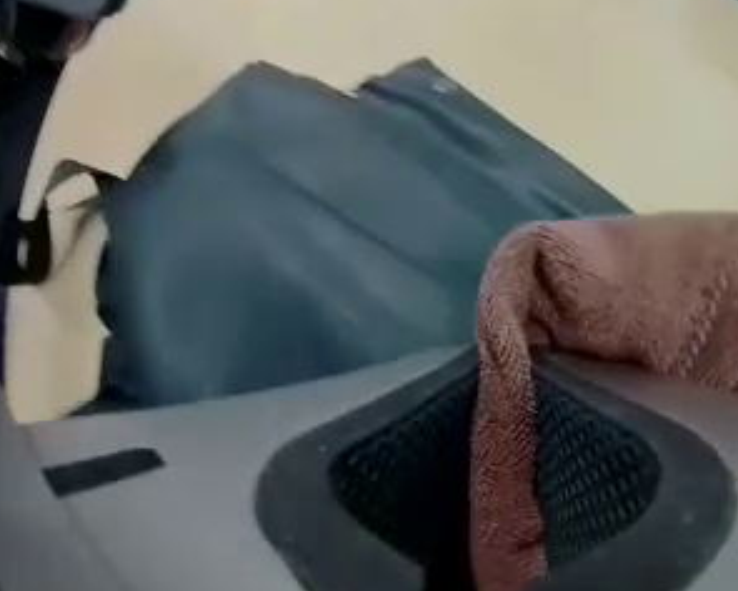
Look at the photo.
Looking from the camera, how much further away is the surface at [509, 128] than the surface at [343, 391]? ~14.4 centimeters.
Camera distance of the surface at [253, 8]? ~36.5 centimeters.
Report the point-to-point distance between the surface at [343, 391] and the surface at [253, 8]. ~45.0 centimeters.
Compute the depth of the surface at [571, 316] in camera coordinates. ~9.5 centimeters.
Depth of the surface at [569, 1] minus depth of the surface at [736, 204]? ~12.5 centimeters.
Distance between the surface at [736, 204] and the surface at [509, 128] please ~18.8 centimeters.
Give me the range from the camera to the surface at [594, 16]. ~29.4 centimeters.
